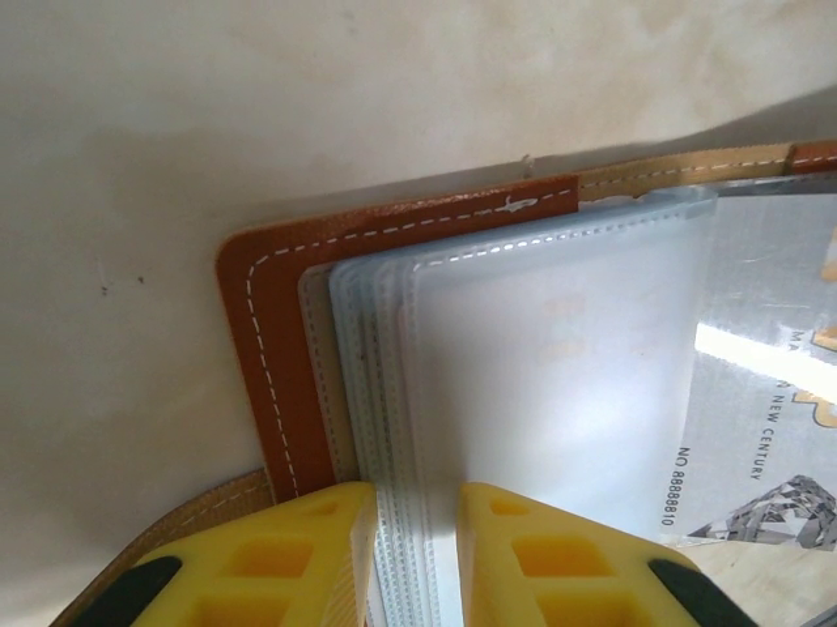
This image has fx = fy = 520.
how far forward along the gripper's axis is the printed credit card near 759,431 relative to the finger tips -> 0.8 inches
Determine the left-right offset of the printed credit card near 759,431 from the fingertips. -> right 2.9 inches
